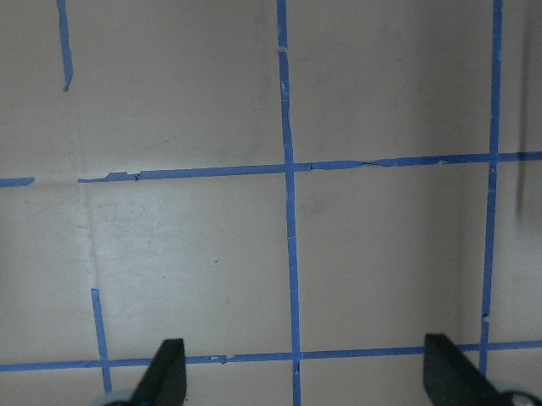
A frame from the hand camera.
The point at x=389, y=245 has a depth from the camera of 47.3cm.
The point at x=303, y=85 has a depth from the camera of 44.3cm.
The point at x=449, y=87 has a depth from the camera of 44.2cm.
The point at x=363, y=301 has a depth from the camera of 48.5cm.
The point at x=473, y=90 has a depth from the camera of 44.3cm.
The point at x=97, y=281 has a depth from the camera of 48.2cm.
